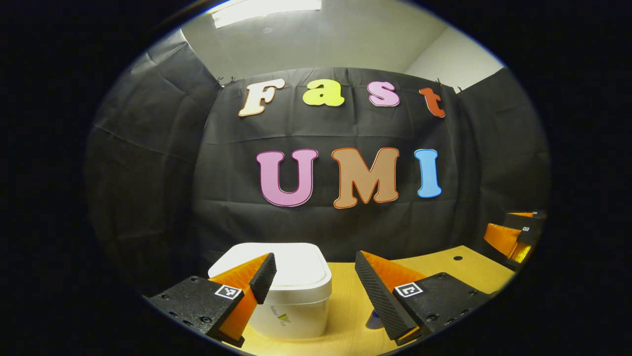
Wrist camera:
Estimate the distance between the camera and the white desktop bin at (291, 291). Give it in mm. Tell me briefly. Close to 168 mm.
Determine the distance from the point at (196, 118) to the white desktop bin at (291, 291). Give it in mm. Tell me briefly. roughly 957 mm
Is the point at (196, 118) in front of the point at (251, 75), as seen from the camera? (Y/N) Y
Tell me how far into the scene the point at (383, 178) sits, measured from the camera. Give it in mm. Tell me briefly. The depth is 659 mm.
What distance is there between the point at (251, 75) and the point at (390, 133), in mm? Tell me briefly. Around 1116 mm, point to point.
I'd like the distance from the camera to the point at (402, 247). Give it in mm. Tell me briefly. Close to 635 mm.
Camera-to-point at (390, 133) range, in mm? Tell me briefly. It's roughly 663 mm from the lens.
